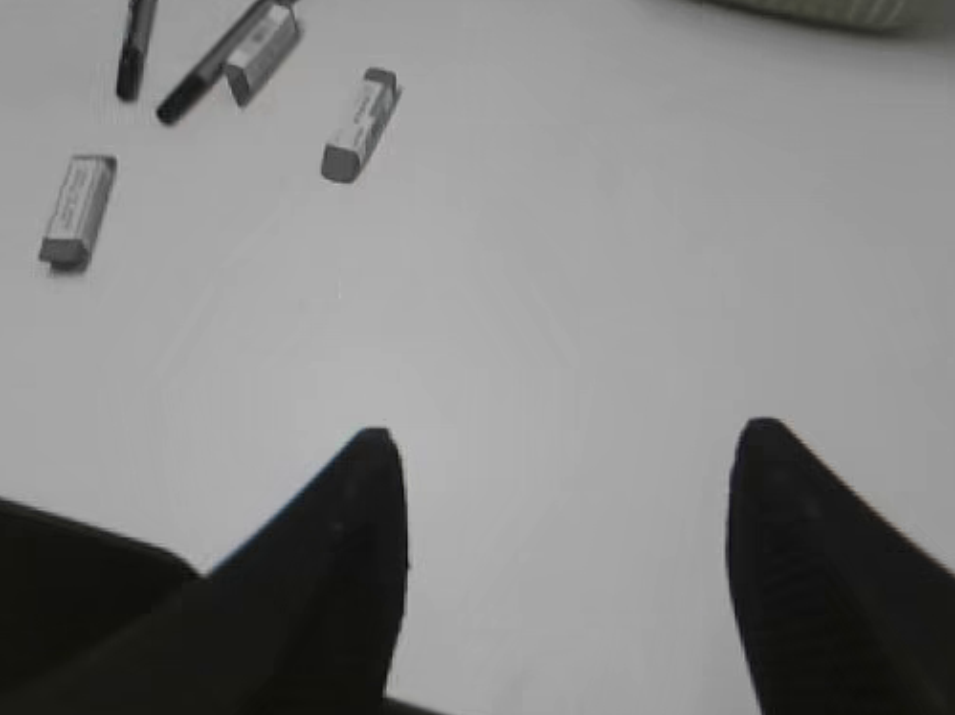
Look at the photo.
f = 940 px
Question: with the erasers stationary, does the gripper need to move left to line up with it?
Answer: Yep

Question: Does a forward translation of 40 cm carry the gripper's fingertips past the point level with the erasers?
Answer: Yep

